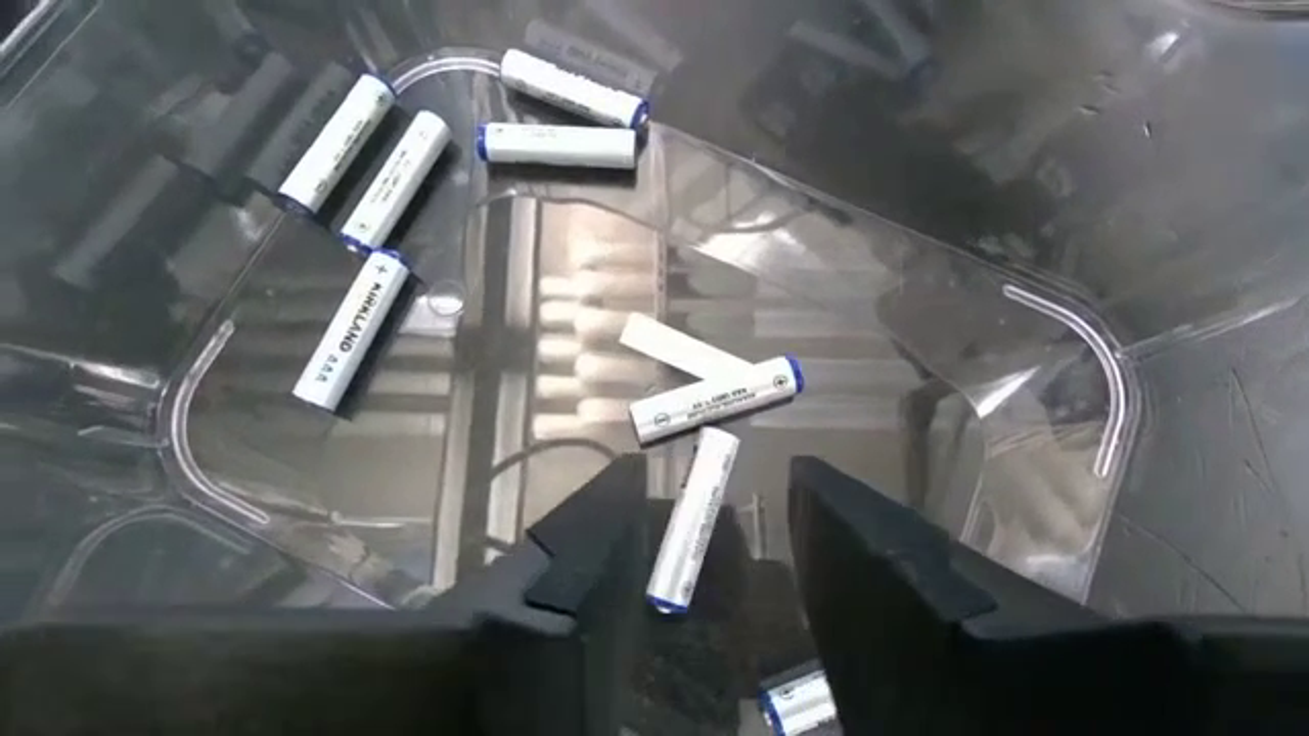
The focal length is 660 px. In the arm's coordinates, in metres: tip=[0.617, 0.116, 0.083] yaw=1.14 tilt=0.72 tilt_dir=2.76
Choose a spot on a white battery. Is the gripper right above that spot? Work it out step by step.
White battery: at (692, 520)
Spot straight below the gripper: (712, 534)
Offset right in the picture ≈ -0.005 m
Offset up in the picture ≈ 0.003 m
Picture right, in the arm's axes = (cos(yaw), sin(yaw)) = (cos(1.14), sin(1.14)) = (0.418, 0.909)
Picture up, in the arm's axes = (-sin(yaw), cos(yaw)) = (-0.909, 0.418)
Move = offset right × picture right + offset up × picture up = -0.005 × (0.418, 0.909) + 0.003 × (-0.909, 0.418) = (-0.005, -0.003) m
New position = tip + move = (0.617, 0.116) + (-0.005, -0.003) = (0.612, 0.113) m
Distance to move = √((-0.005)² + (-0.003)²) = 0.006 m
Lined up (within 0.02 m)? 0.006 < 0.02, so yes
